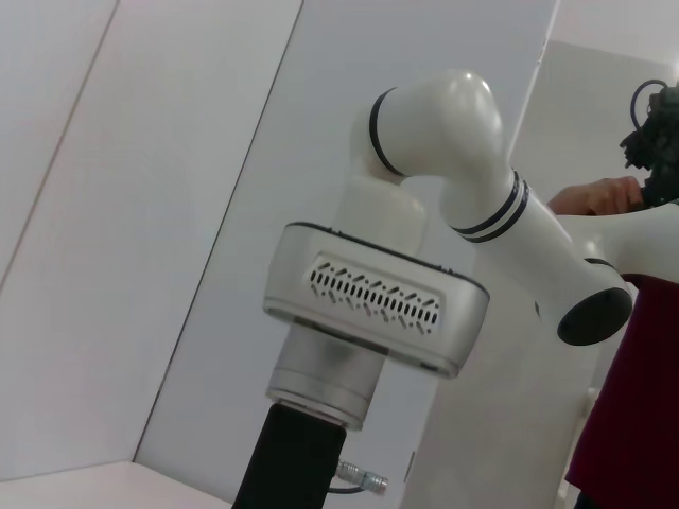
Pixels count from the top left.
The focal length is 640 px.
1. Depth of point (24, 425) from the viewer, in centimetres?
72.4 cm from the camera.
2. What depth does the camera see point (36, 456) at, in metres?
That's 0.758 m.
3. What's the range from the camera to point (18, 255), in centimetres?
About 63.7 cm from the camera.
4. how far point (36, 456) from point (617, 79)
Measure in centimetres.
Looks like 191.1 cm.
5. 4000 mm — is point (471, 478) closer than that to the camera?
yep
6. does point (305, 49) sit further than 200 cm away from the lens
nope
